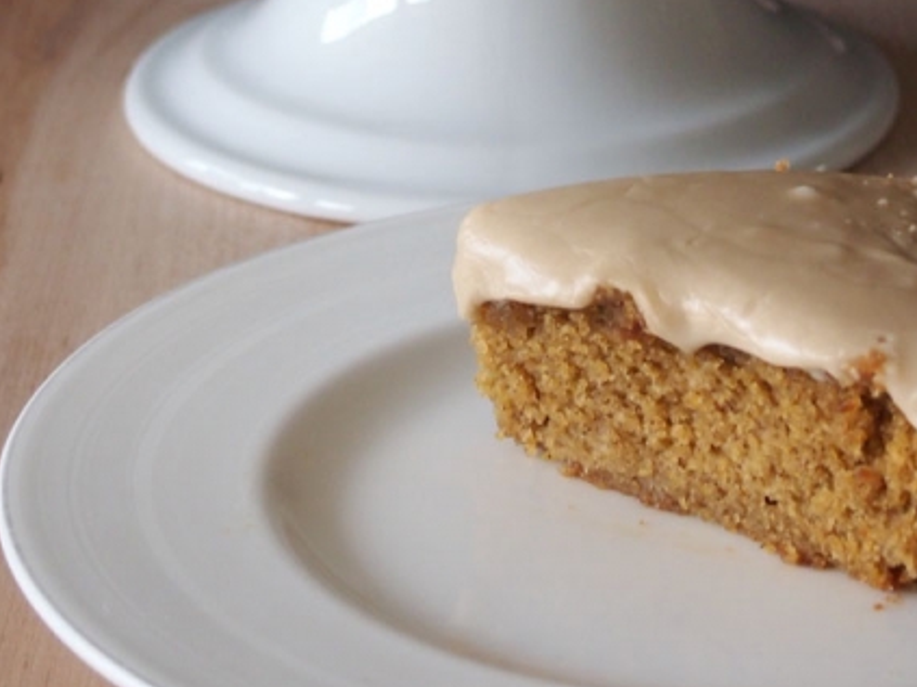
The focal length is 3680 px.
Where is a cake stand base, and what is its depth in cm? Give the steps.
Position in the image: (504, 20)
Edge pixels: (133, 72), (868, 46)
Size in pixels = sqrt((868 - 133)^2 + (72 - 46)^2) = 735 px
True size: about 15.1 cm
Distance from the camera = focal length * true size / size in pixels = 3680 * 15.1 / 735 = 75.6 cm
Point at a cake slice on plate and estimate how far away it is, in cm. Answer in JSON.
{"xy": [757, 354], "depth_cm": 59.2}
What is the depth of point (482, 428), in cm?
63.3
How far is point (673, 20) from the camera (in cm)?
75.8
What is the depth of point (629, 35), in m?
0.75
